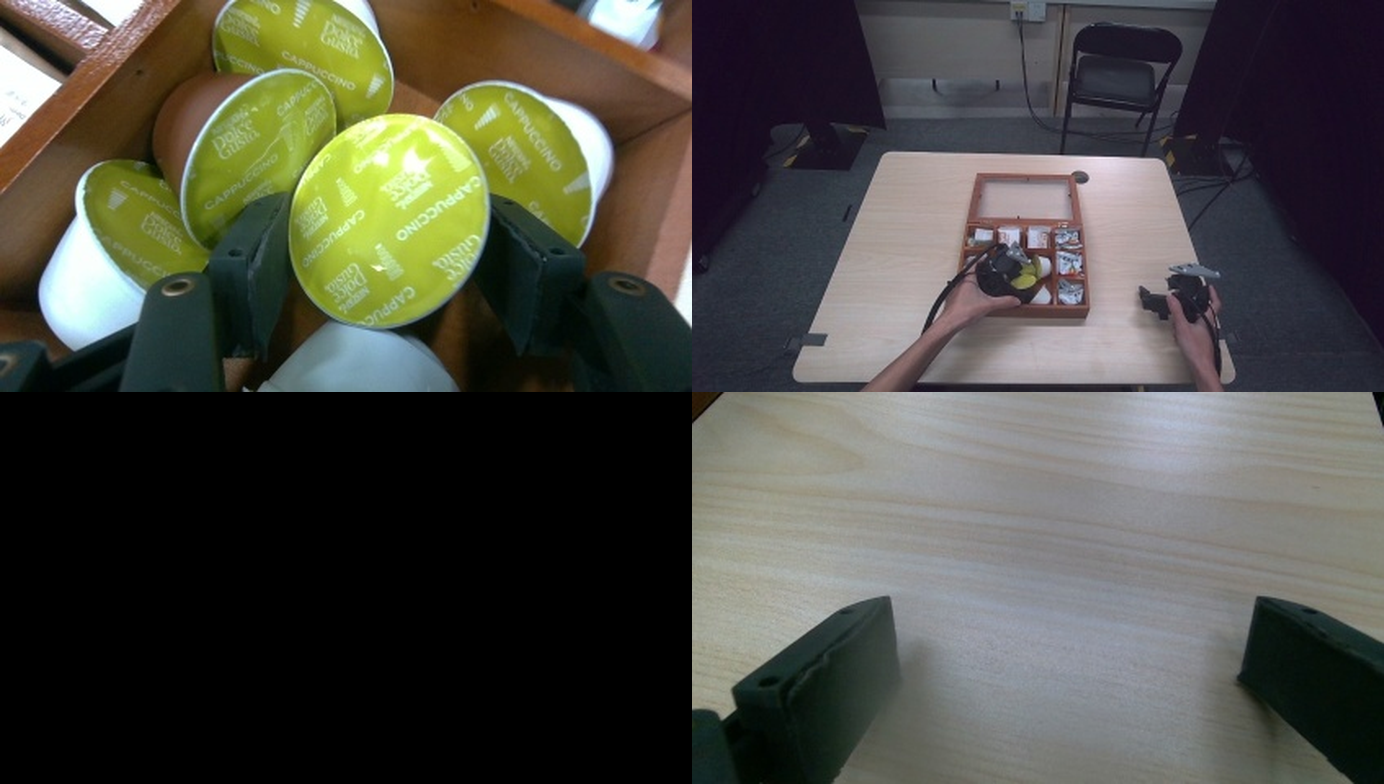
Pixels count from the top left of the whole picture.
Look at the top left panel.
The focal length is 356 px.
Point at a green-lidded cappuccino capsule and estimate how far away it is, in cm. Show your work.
Position in the image: (389, 219)
Endpoints: (389, 114), (389, 327)
Span in pixels = 327 - 114 = 213 px
True span ≈ 4.5 cm
Depth = focal length * true span / span in pixels = 356 * 4.5 / 213 = 7.5 cm
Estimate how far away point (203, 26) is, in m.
0.09
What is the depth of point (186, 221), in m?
0.08
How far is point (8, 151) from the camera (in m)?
0.07
